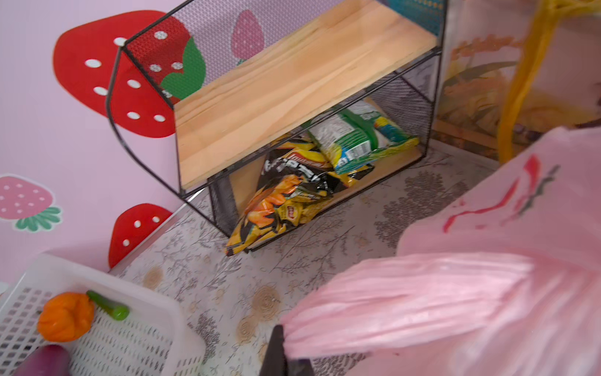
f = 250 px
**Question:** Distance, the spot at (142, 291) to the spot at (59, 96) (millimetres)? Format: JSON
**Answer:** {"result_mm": 261}

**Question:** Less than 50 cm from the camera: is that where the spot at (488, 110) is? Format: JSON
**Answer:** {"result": true}

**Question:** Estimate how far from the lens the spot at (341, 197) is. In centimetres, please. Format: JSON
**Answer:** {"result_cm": 37.1}

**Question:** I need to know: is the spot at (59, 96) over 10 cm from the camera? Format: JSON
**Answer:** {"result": true}

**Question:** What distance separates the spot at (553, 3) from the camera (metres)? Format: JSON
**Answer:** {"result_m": 0.166}

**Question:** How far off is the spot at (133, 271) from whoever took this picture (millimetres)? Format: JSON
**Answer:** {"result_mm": 432}

